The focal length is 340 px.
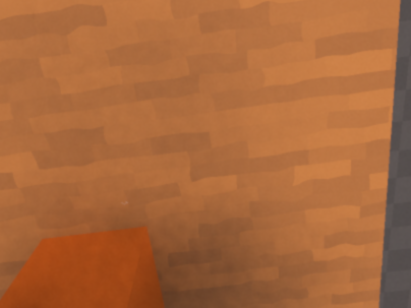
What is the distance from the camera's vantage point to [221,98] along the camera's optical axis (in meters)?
0.15

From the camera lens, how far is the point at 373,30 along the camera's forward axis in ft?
0.47

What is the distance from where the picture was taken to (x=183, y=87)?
0.500 feet

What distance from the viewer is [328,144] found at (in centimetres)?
16.4

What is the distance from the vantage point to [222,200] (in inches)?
6.88

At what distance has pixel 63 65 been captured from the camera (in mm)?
148

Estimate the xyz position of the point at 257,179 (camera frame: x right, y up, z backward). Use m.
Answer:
(0.026, -0.013, -0.171)

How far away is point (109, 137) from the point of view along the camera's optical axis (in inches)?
6.32

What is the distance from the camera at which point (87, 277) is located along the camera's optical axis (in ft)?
0.48

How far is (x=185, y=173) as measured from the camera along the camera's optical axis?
168 millimetres
